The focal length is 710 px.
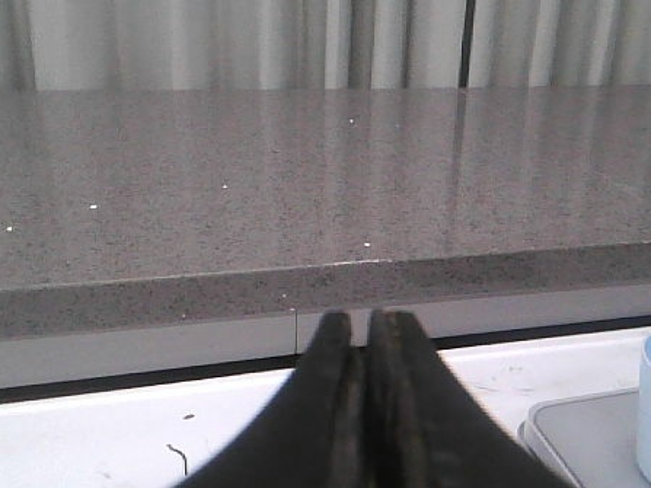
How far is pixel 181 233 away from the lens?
62.9 cm

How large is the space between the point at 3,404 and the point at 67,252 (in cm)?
12.2

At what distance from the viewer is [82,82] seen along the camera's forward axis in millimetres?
1101

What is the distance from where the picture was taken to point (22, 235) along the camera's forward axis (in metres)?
0.622

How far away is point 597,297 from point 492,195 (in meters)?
0.144

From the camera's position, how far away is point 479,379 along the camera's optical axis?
1.971ft

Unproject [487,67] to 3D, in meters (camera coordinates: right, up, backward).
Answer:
(0.281, 0.306, -1.212)

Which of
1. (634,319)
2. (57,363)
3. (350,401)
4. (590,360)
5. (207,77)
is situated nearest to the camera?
(350,401)

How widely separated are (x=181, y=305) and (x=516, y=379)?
0.282 m

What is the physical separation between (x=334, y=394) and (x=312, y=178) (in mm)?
677

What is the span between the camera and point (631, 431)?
1.579 ft

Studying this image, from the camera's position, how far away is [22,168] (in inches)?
30.46

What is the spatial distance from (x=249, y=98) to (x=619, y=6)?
2.197ft

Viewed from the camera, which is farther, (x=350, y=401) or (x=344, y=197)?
(x=344, y=197)

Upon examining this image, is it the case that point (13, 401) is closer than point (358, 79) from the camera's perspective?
Yes

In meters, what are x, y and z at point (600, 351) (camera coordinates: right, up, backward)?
(0.248, -0.097, -0.638)

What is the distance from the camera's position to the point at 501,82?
4.075 feet

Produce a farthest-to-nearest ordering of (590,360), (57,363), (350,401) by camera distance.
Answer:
1. (590,360)
2. (57,363)
3. (350,401)

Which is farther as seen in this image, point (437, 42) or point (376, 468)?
point (437, 42)

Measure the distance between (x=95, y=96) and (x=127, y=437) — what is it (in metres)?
0.672

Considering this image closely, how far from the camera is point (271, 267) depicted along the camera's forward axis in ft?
1.873

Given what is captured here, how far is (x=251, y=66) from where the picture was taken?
114.3cm

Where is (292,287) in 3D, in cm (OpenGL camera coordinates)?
(-2.7, -3.5, -57.9)
